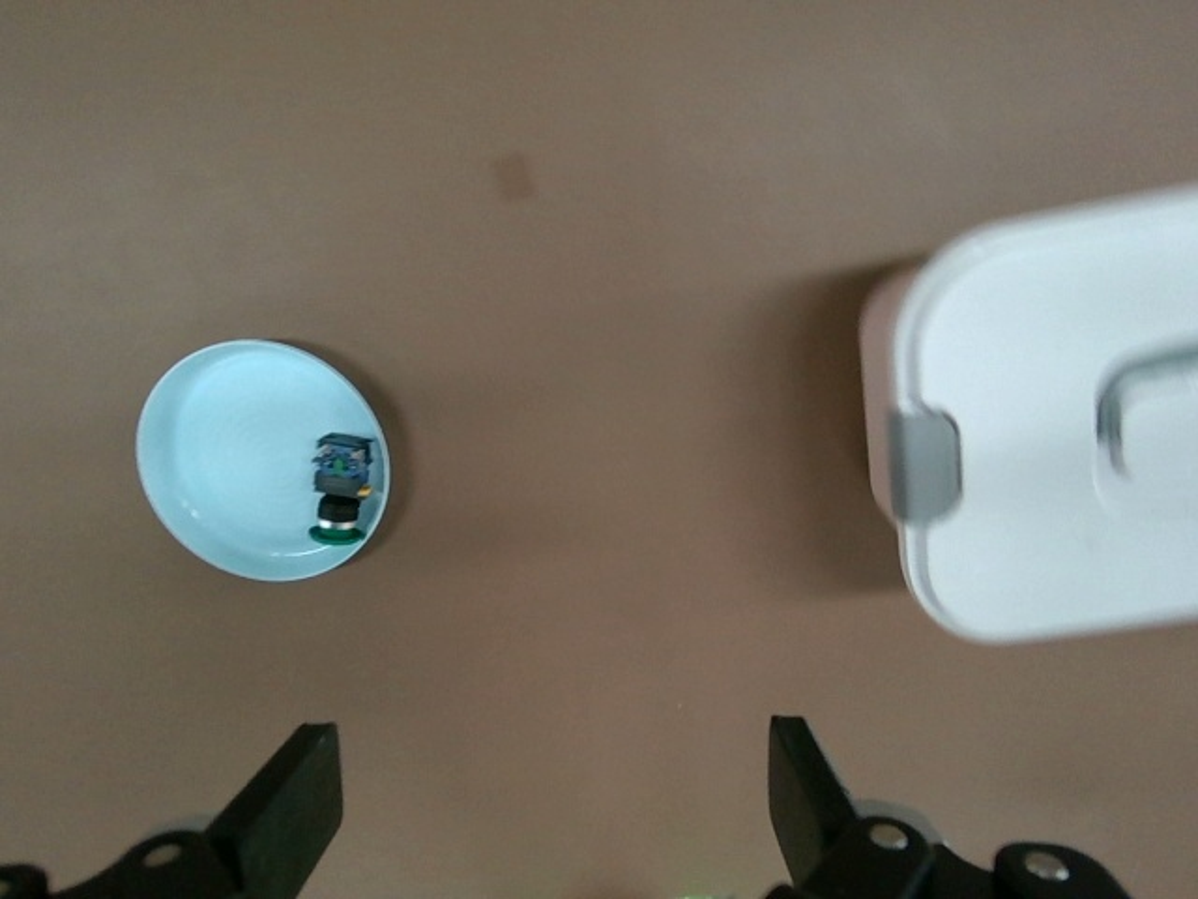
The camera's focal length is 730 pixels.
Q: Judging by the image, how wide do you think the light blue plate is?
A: 184mm.
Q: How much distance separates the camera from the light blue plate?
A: 541mm.
